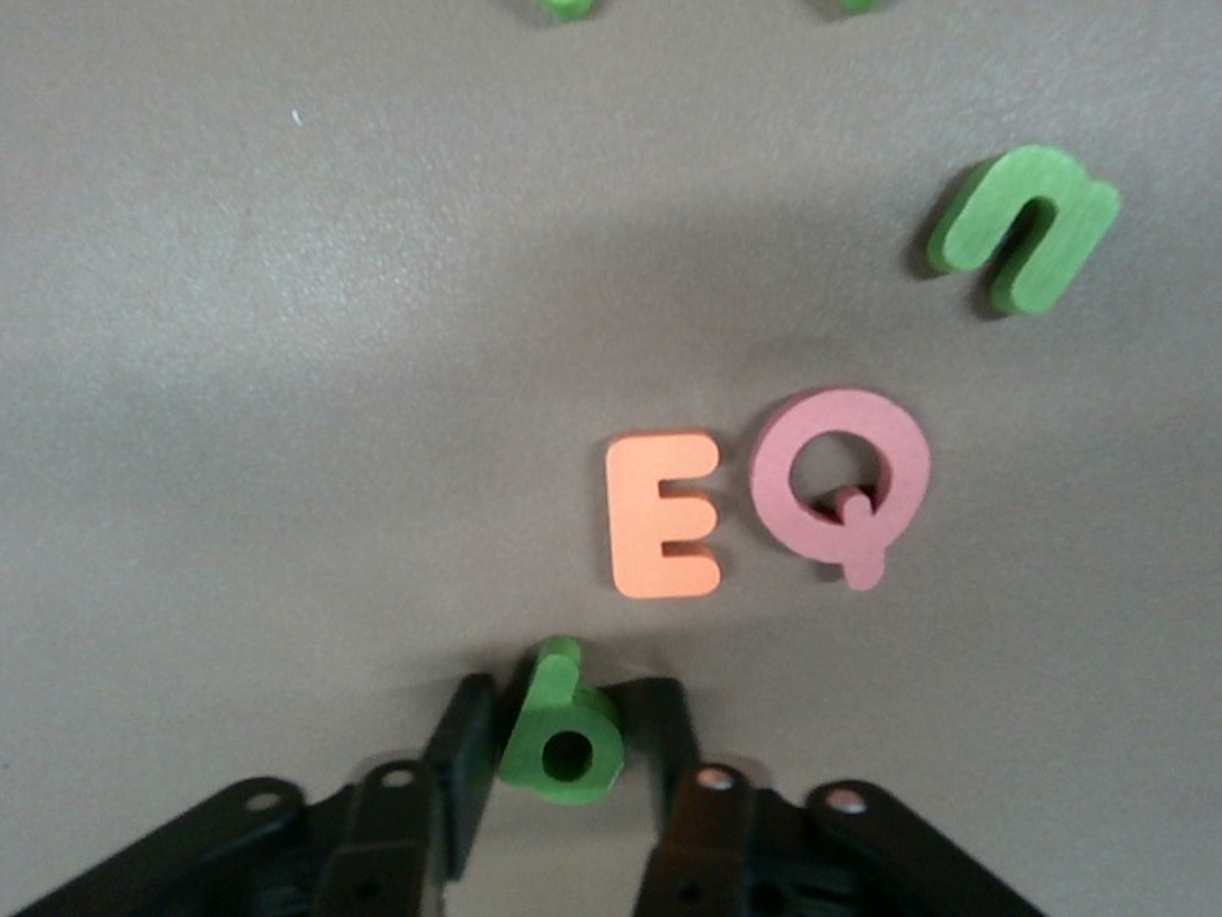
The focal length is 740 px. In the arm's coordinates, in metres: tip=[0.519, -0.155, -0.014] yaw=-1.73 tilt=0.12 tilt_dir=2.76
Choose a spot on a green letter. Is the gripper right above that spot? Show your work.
Green letter: pixel (564, 736)
Where the gripper would land: (570, 746)
Gap right in the picture ≈ 0.000 m
Gap up in the picture ≈ 0.008 m
Picture right, in the arm's axes = (cos(yaw), sin(yaw)) = (cos(-1.73), sin(-1.73)) = (-0.159, -0.987)
Picture up, in the arm's axes = (-sin(yaw), cos(yaw)) = (0.987, -0.159)
Move = gap right × picture right + gap up × picture up = 0.000 × (-0.159, -0.987) + 0.008 × (0.987, -0.159) = (0.008, -0.001) m
New position = tip + move = (0.519, -0.155) + (0.008, -0.001) = (0.527, -0.156) m
Distance to move = √(0.008² + (-0.001)²) = 0.008 m
Lined up (within 0.02 m)? 0.008 < 0.02, so yes
